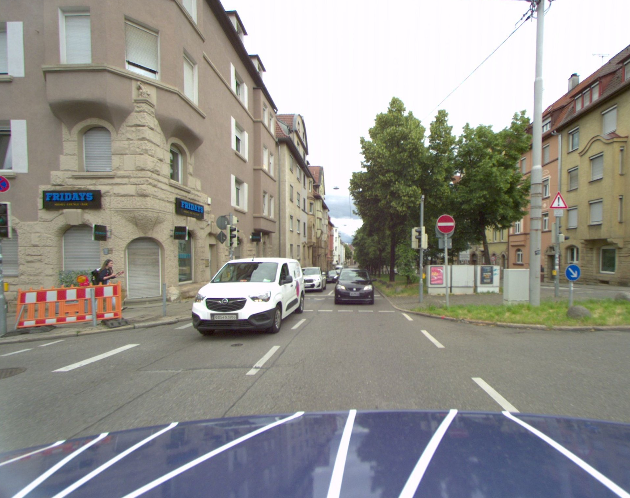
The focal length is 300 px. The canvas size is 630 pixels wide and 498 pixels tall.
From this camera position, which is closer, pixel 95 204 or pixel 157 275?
pixel 95 204

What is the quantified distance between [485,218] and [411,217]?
176 inches

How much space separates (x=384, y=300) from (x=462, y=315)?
604 centimetres

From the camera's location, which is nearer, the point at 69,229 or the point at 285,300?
the point at 285,300

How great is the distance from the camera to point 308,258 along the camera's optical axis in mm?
43291

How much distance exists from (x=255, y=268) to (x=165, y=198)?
5.98 metres

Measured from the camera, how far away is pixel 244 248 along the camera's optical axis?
19.6m

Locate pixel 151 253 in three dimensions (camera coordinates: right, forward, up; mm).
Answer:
(-5796, 11707, -183)

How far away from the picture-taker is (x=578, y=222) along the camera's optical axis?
71.2 ft

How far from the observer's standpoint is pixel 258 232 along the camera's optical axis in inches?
865

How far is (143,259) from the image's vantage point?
11558 mm

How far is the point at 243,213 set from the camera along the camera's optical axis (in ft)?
62.4

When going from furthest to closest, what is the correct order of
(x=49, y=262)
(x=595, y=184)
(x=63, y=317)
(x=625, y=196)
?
1. (x=595, y=184)
2. (x=625, y=196)
3. (x=49, y=262)
4. (x=63, y=317)

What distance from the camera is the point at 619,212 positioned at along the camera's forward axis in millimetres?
17455

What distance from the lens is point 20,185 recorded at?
11560mm

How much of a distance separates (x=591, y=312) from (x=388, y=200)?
10668 mm

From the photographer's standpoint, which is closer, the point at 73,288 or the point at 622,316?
the point at 622,316

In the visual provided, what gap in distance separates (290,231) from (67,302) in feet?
79.0

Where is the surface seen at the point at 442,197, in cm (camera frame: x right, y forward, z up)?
(715, 1590, 283)

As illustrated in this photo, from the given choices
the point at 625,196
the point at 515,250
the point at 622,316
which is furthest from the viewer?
the point at 515,250

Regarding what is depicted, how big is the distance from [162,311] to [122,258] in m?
2.22

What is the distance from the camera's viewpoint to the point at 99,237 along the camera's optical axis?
10.6 metres

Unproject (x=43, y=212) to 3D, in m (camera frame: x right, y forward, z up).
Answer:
(-8.86, 11.26, 1.16)
